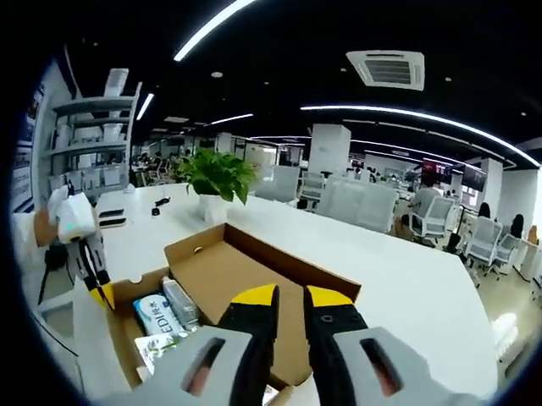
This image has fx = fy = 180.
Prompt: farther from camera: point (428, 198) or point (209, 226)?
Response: Point (428, 198).

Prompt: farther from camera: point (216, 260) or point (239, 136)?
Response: Point (239, 136).

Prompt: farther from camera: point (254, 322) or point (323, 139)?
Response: Point (323, 139).

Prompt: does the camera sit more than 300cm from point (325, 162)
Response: Yes.

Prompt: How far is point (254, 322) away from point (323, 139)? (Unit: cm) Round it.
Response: About 538cm.

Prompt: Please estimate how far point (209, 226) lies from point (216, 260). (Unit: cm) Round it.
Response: About 45cm.

